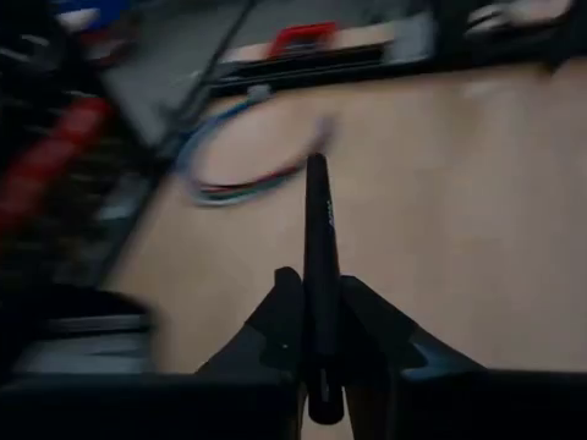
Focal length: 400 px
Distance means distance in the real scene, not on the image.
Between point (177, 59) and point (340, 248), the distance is 2.83 meters.
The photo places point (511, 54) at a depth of 0.51 meters.
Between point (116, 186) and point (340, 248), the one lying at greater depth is point (116, 186).
